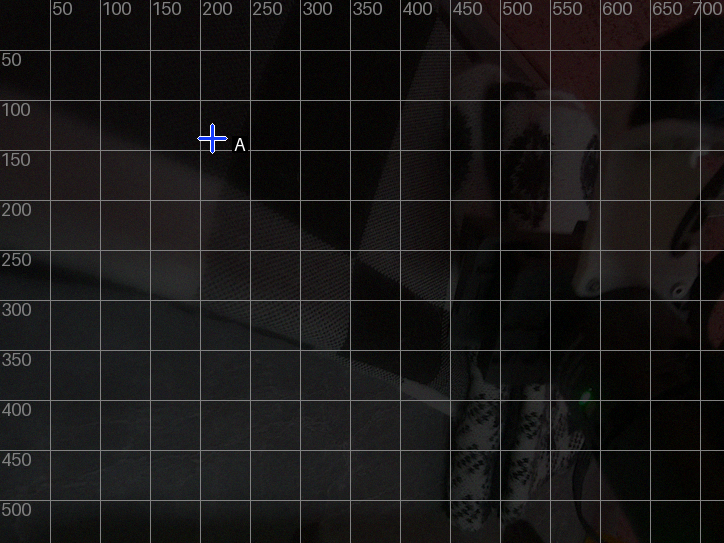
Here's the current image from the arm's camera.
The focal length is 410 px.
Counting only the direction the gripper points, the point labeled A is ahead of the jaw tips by 12.7cm.
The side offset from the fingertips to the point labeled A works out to 8.7cm left.
